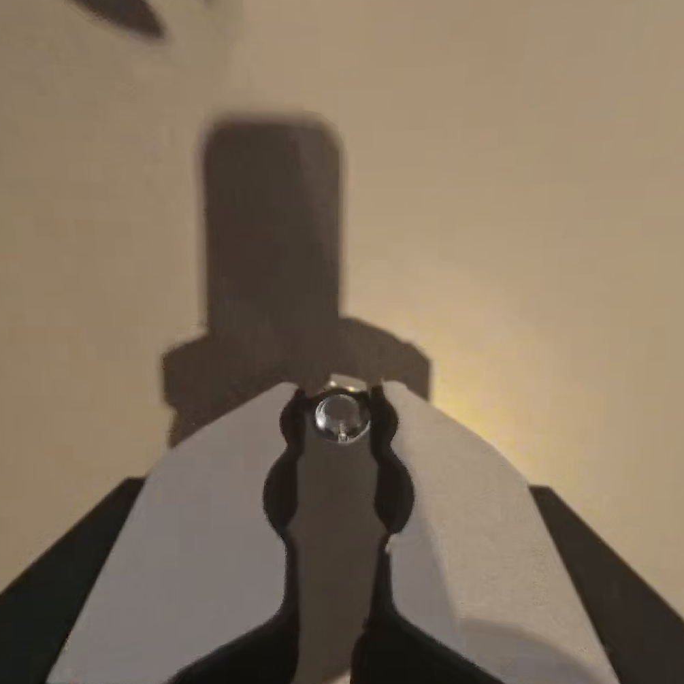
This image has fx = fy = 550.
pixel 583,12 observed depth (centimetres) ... 20.2
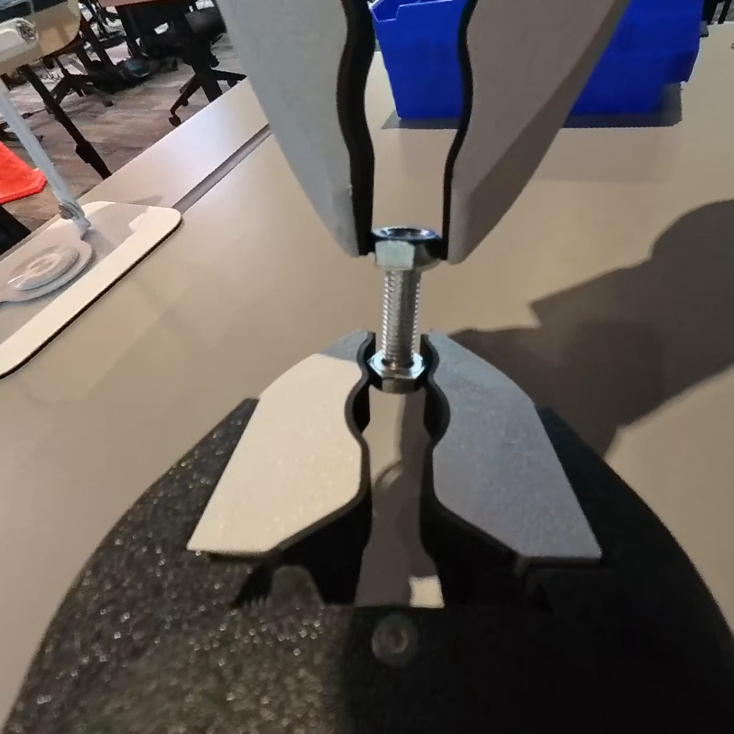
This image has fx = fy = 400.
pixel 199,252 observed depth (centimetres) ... 38.0
